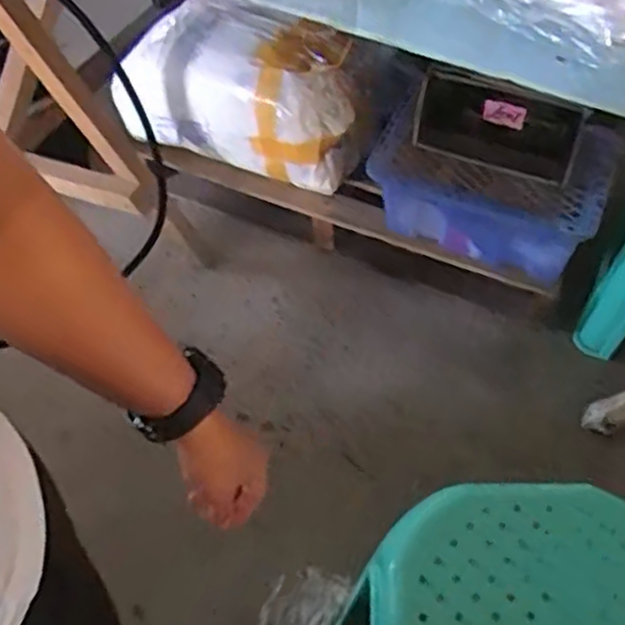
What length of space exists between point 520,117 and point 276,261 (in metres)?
0.62

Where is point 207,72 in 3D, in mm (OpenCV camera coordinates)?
(-202, -475, 1409)

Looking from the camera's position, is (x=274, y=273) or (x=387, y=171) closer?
(x=387, y=171)

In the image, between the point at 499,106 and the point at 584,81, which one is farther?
the point at 499,106

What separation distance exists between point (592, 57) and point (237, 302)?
102.8 centimetres

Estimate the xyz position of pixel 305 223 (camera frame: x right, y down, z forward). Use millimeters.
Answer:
(-12, -194, 1535)

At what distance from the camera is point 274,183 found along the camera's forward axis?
4.894 ft

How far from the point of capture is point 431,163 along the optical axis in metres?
1.36

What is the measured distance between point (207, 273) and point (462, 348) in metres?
0.57

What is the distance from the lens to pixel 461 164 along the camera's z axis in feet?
4.37

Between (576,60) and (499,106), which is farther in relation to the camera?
(499,106)

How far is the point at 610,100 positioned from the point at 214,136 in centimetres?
96.1

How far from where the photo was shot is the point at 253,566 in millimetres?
1230

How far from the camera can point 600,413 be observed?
125.3 cm

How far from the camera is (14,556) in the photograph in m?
0.36

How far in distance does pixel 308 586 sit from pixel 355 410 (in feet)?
1.15

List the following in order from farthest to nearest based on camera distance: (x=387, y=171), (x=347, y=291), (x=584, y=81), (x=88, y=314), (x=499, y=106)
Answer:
(x=347, y=291) → (x=387, y=171) → (x=499, y=106) → (x=584, y=81) → (x=88, y=314)

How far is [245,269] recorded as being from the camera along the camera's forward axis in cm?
156.8

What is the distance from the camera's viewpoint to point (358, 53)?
137.8cm

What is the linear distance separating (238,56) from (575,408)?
3.173 ft

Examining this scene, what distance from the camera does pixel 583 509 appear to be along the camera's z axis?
0.62 metres

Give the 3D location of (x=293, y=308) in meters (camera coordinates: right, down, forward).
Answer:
(-0.036, -0.011, 1.518)

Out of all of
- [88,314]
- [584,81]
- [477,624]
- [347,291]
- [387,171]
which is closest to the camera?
[88,314]
